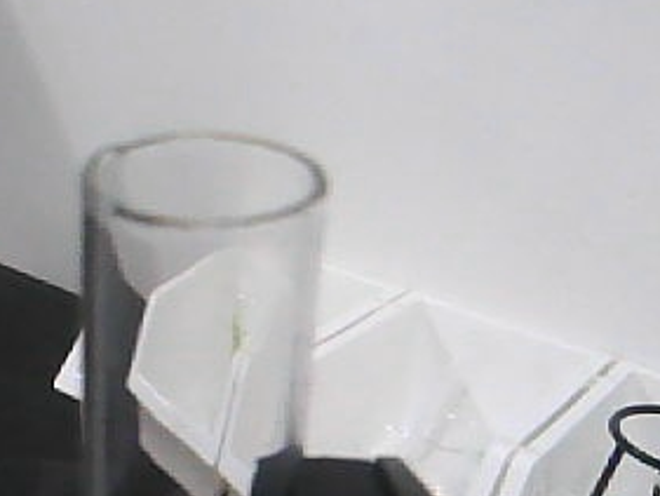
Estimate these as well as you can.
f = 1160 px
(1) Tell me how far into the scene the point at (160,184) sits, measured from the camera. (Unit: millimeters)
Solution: I'd say 109 millimetres.
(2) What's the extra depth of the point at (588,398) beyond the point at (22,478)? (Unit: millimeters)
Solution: The point at (588,398) is 676 millimetres farther back.
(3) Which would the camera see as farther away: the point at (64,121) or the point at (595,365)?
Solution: The point at (64,121), I'd say.
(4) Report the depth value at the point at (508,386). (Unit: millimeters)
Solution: I'd estimate 881 millimetres.
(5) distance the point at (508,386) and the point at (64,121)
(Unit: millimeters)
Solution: roughly 468 millimetres
